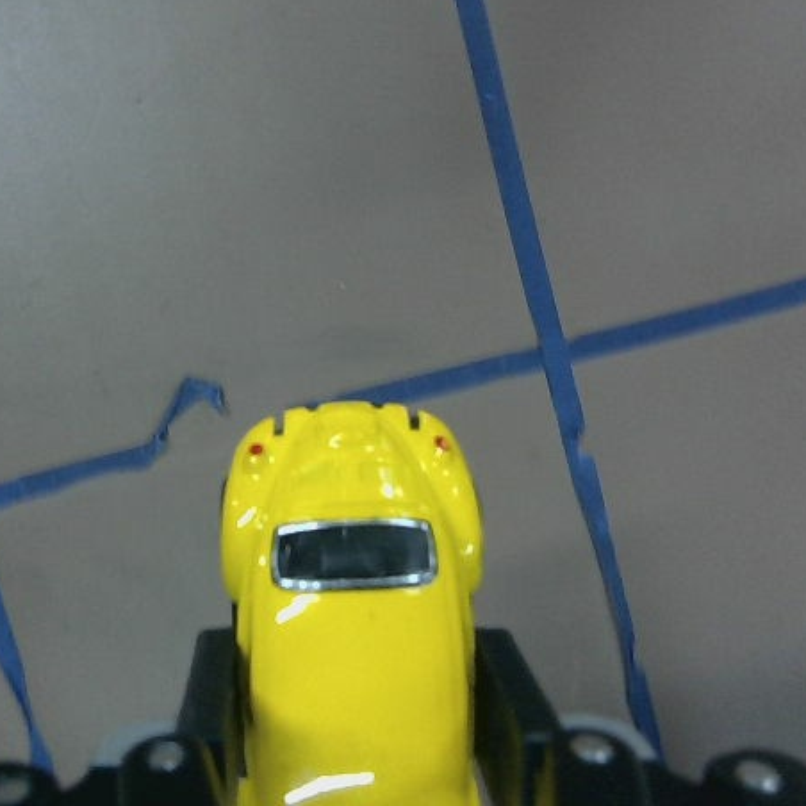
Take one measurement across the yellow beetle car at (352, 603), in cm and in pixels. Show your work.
Real size ≈ 4.2 cm
Opposite edges: (234, 603), (469, 603)
Apparent size = 469 - 234 = 235 px
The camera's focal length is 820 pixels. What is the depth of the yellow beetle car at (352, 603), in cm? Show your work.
Distance = focal length * real size / apparent size = 820 * 4.2 / 235 = 14.7 cm
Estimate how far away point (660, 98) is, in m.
0.297
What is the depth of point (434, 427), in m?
0.161
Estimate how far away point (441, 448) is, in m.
0.158
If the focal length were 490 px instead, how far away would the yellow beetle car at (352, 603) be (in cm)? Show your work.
Distance = focal length * real size / apparent size = 490 * 4.2 / 235 = 8.8 cm
